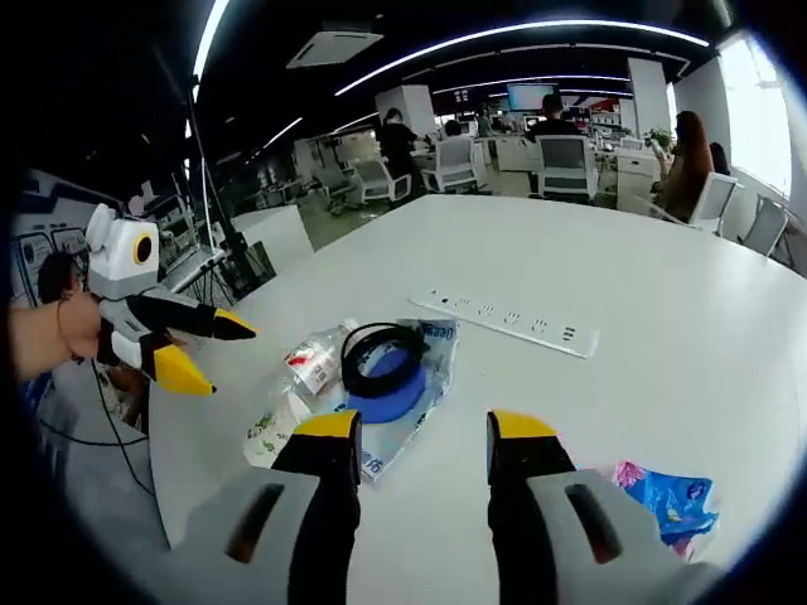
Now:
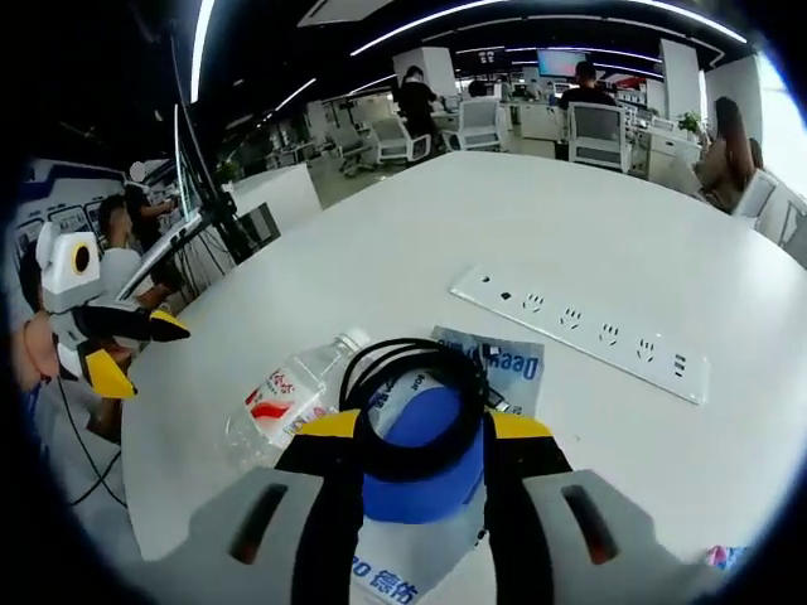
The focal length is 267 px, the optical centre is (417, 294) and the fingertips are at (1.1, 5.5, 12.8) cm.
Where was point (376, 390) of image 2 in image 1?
[362, 354]
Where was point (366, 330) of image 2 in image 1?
[355, 319]
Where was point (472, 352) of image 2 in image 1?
[416, 328]
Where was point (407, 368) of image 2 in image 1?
[381, 341]
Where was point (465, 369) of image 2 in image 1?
[414, 339]
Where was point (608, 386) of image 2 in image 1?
[507, 347]
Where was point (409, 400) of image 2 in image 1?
[381, 357]
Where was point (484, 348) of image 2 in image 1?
[424, 326]
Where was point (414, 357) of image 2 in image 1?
[383, 333]
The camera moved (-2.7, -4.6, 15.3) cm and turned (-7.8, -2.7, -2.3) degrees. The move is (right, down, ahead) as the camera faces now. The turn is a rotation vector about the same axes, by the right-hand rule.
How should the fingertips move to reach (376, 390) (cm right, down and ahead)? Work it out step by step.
In image 1: (362, 354)
Lens distortion: small
Without the rotation = (362, 354) rotated by (7.8, 2.7, 2.3) degrees = (374, 314)
Parallax in y = 314 - 390 = -76 px
Pixels from centre = 314 - 294 = 20 px
Depth = (focal length * move down - pixels from centre * move ahead) / parallax = (267 * (-4.6) - 20 * 15.3) / (-76) = (-1228.2 - 306) / (-76) = -1534.2 / (-76) = 20.2 cm
Right of the camera ≈ -3.3 cm
Down from the camera ≈ 7.7 cm
From the fingertips = (right, down, depth) - fingertips = (-3.3, 7.7, 20.2) - (1.1, 5.5, 12.8) = (-4.4, 2.2, 7.4) cm
Is that point where the fingertips would close? no
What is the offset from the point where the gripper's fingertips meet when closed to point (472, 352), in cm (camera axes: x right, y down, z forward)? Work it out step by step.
In image 1: (416, 328)
Lens distortion: small
Without the rotation = (416, 328) rotated by (7.8, 2.7, 2.3) degrees = (428, 292)
Parallax in y = 292 - 352 = -60 px
Pixels from centre = 292 - 294 = -2 px
Depth = (focal length * move down - pixels from centre * move ahead) / parallax = (267 * (-4.6) - (-2) * 15.3) / (-60) = (-1228.2 - (-30.6)) / (-60) = -1197.6 / (-60) = 20.0 cm
Right of the camera ≈ 4.2 cm
Down from the camera ≈ 4.5 cm
From the fingertips = (right, down, depth) - fingertips = (4.2, 4.5, 20.0) - (1.1, 5.5, 12.8) = (3.1, -1.0, 7.2) cm
Is that point where the fingertips would close? no
